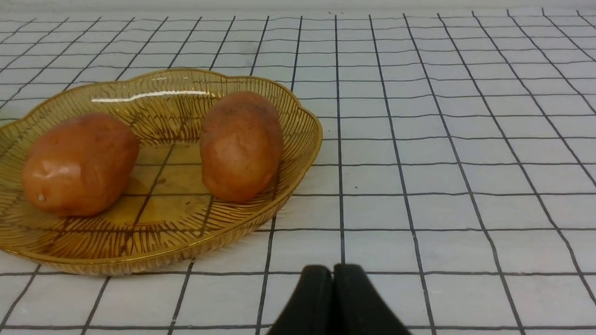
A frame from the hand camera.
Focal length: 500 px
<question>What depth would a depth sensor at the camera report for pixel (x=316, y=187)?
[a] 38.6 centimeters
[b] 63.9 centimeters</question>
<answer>a</answer>
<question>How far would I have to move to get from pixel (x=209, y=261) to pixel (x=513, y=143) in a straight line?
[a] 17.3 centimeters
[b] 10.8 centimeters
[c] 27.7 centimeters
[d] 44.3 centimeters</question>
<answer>c</answer>
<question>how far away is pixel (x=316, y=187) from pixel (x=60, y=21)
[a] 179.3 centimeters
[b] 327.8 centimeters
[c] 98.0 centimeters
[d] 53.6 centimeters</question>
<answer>d</answer>
